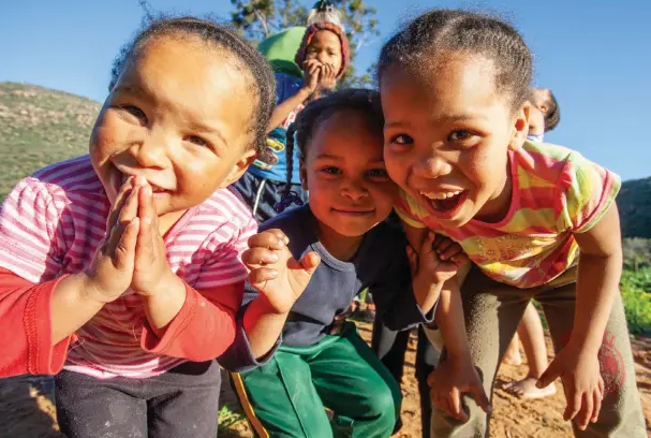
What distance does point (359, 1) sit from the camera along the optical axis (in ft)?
61.7

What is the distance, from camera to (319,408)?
199cm

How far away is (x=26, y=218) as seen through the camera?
4.59 feet

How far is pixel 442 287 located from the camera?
215cm

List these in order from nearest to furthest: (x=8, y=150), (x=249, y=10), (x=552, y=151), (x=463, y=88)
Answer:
(x=463, y=88) → (x=552, y=151) → (x=8, y=150) → (x=249, y=10)

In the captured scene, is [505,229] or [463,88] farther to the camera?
[505,229]

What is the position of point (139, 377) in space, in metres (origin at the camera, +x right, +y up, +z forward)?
(-0.66, -0.56, 1.76)

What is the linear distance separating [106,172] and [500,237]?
148 centimetres

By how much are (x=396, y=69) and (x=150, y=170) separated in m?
0.89

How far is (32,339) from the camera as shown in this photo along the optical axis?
1.22 metres

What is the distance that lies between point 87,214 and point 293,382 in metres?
0.99

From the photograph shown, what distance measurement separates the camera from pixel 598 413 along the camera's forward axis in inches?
82.8

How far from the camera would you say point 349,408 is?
2101mm

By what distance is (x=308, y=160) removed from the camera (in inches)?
80.9

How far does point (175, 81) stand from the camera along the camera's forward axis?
4.44 feet

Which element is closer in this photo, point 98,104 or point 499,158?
point 499,158

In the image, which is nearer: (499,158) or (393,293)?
(499,158)

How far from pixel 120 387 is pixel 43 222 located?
656 mm

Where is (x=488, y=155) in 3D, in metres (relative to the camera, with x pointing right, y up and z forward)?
(0.55, 0.21, 1.64)

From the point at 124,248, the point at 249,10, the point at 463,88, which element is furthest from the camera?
the point at 249,10

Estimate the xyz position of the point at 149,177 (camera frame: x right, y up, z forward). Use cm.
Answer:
(-48, 11, 135)

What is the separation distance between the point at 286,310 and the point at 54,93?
791 inches

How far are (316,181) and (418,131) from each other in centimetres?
50
